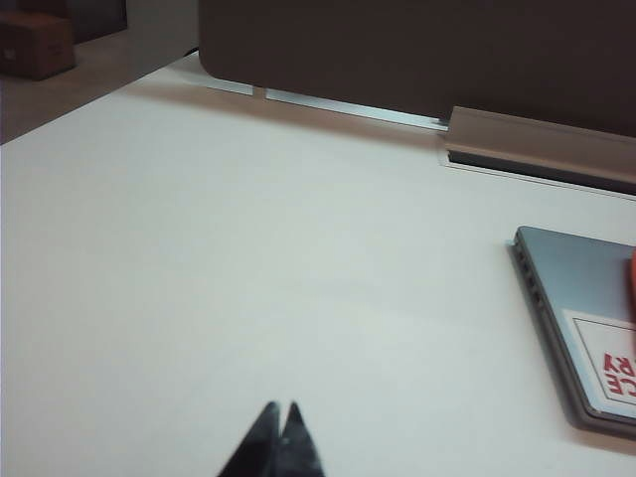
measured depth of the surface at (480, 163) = 26.3in.
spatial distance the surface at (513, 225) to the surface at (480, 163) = 7.3in.
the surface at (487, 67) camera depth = 27.3in.
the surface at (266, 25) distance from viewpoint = 27.4in.
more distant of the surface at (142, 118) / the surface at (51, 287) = The surface at (142, 118).
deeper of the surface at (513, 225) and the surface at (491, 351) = The surface at (513, 225).
